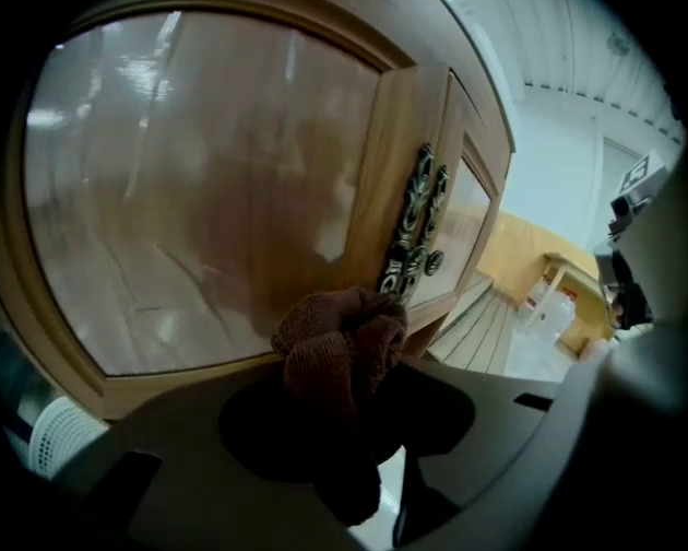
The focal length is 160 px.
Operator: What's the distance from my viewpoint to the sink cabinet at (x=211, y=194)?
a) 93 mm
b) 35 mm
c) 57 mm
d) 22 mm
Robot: c
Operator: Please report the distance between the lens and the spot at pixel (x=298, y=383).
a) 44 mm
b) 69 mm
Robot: b
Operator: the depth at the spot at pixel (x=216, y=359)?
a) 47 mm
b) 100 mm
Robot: b
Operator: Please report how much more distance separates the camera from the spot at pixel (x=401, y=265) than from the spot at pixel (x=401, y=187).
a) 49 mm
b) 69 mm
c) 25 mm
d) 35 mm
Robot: c
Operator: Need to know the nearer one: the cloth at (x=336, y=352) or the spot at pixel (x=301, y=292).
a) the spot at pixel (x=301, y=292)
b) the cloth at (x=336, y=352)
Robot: b
